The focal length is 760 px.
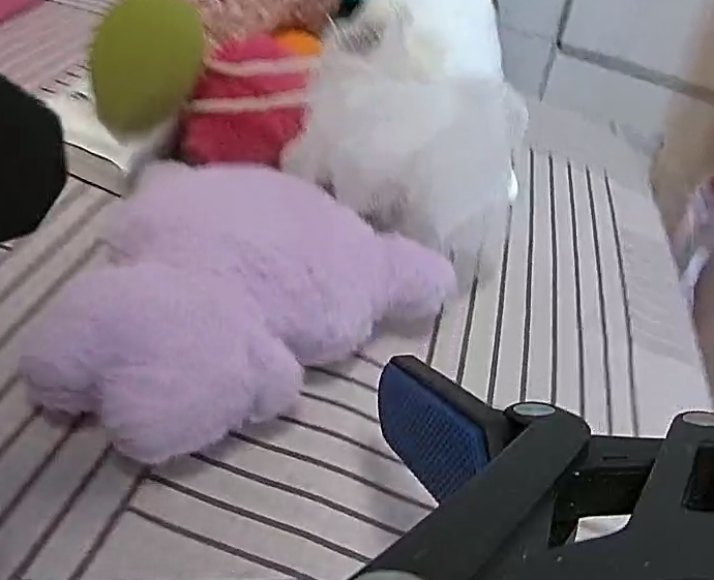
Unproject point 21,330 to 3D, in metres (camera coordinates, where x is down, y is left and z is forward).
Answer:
(0.012, 0.087, 0.189)

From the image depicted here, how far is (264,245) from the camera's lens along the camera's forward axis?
7.33 inches

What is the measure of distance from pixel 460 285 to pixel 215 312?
0.115 m

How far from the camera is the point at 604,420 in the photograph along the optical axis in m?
0.227

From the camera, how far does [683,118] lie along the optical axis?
3.734 ft

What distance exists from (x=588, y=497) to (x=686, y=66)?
1170 mm

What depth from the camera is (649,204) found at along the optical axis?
36.5 centimetres

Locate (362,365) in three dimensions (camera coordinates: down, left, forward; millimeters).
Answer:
(21, -2, 217)

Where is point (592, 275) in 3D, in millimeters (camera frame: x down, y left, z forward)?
(-4, -93, 294)

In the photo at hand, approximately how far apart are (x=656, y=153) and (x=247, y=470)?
115.7 cm

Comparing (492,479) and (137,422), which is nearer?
(492,479)

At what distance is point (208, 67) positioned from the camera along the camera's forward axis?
25.9 cm

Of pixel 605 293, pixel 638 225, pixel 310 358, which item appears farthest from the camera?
pixel 638 225

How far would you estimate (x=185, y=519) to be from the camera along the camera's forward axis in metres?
0.161

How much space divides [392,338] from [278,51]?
0.394 feet

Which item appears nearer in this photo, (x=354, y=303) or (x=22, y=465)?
(x=22, y=465)

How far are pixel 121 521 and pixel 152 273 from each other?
2.22 inches

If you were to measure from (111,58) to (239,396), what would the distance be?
0.447 feet

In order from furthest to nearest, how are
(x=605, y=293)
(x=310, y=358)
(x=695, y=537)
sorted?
(x=605, y=293), (x=310, y=358), (x=695, y=537)

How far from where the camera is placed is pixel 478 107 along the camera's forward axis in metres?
0.205

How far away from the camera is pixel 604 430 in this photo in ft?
0.733

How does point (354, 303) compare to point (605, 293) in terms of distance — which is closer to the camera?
point (354, 303)

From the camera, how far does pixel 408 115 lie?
0.675ft
